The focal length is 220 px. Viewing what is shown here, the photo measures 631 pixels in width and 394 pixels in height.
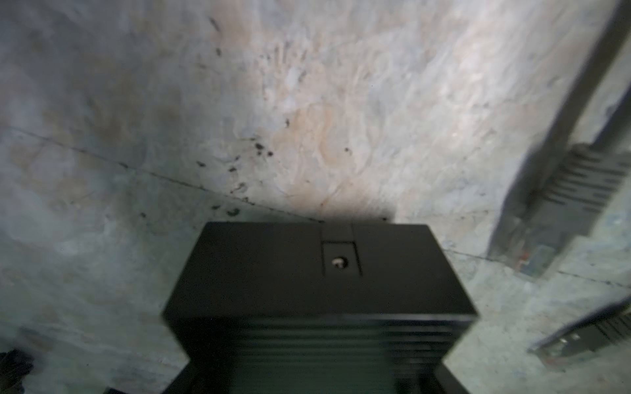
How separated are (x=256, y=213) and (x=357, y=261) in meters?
0.04

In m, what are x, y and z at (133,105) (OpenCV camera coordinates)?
(-0.051, -0.026, 0.064)

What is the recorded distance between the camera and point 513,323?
10.6 cm

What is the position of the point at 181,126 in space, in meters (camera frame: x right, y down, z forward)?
(-0.039, -0.021, 0.066)

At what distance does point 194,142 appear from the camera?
69 millimetres

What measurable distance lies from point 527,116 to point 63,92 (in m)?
0.13

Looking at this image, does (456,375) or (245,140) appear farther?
(456,375)

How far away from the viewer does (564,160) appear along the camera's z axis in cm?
6.1

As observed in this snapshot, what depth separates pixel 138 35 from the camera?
0.06 meters

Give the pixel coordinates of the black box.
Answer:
(317, 286)

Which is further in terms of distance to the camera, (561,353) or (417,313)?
(561,353)

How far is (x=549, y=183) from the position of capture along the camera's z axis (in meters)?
0.06

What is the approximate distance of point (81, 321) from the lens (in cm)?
12.4

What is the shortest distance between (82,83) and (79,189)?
0.125 ft

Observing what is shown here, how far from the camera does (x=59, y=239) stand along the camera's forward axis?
0.304ft

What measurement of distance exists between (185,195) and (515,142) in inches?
4.16

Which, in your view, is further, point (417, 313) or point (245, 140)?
point (245, 140)

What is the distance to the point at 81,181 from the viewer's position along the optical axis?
0.255 ft
